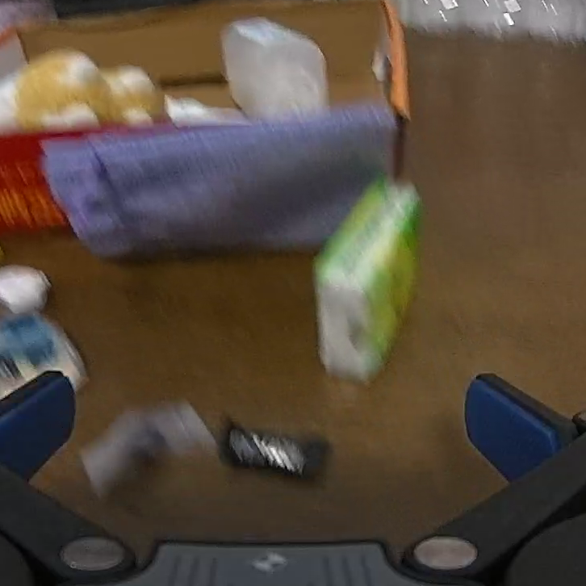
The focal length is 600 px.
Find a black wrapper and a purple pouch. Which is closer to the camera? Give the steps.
Black wrapper: pixel (274, 449), depth ≈ 19.3 cm
Purple pouch: pixel (222, 179), depth ≈ 23.7 cm
Depths: 19.3 < 23.7
Closer: black wrapper
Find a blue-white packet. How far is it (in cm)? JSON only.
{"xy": [0, 353], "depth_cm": 21.7}
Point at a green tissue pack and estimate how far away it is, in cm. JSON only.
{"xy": [371, 280], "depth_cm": 20.0}
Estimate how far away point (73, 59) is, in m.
0.337
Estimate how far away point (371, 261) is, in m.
0.205
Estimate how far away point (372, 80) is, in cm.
46.1
